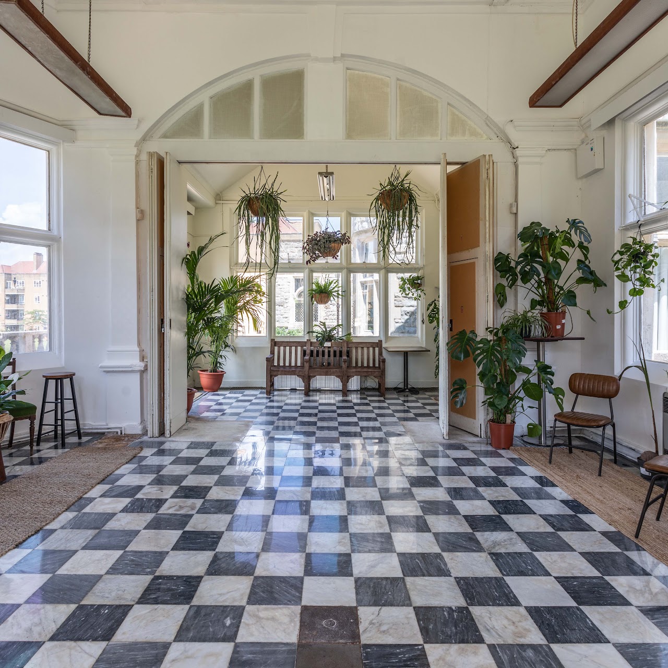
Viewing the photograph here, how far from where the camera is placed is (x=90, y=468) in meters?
4.04

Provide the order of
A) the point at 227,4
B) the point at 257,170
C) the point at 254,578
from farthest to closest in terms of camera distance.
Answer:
1. the point at 257,170
2. the point at 227,4
3. the point at 254,578

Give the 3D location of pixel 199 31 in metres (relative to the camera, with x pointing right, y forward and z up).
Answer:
(-1.39, 5.00, 3.12)

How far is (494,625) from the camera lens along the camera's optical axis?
2037mm

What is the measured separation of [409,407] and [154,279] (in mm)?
3755

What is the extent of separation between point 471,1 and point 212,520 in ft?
17.6

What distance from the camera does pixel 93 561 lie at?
2547 millimetres

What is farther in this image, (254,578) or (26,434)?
(26,434)

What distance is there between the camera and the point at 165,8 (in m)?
4.96

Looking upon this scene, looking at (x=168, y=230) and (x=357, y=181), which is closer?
(x=168, y=230)

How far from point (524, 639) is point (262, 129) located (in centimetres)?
484

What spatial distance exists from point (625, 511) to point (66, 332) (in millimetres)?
5275

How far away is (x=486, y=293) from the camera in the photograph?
4.96m

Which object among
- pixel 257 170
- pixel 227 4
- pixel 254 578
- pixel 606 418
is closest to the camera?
pixel 254 578

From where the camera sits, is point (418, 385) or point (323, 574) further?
point (418, 385)

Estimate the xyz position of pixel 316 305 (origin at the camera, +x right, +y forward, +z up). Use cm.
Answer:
(-31, 850, 51)

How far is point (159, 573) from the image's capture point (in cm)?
243

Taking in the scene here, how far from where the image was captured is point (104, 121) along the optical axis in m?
5.02

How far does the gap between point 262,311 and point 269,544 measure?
595 cm

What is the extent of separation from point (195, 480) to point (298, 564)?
156 centimetres

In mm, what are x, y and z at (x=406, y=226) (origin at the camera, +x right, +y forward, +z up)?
(790, 5289, 1173)

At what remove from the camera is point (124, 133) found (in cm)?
505

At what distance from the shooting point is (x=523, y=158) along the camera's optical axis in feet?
16.5
